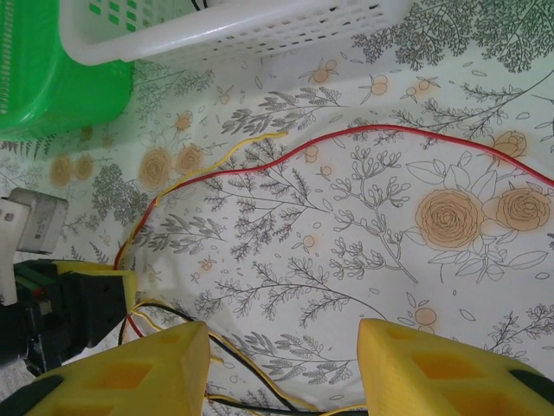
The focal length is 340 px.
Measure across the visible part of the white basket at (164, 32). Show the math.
Actual span ~ 20.5 cm
Edge pixels: (61, 34), (352, 34)
Span in pixels = 352 - 61 = 291 px
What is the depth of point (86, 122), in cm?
35.1
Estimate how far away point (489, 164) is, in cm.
21.1
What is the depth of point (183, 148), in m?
0.316
